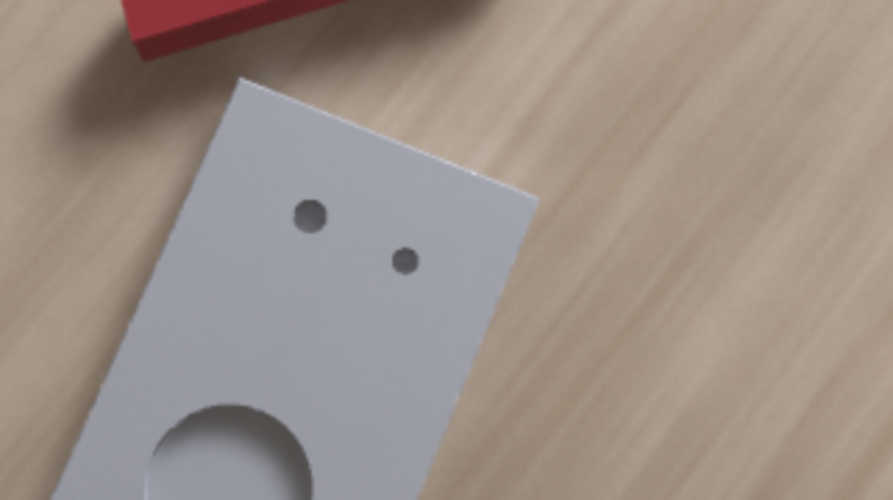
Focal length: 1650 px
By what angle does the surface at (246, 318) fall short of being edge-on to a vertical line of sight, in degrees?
about 90°

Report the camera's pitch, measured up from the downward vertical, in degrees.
about 10°

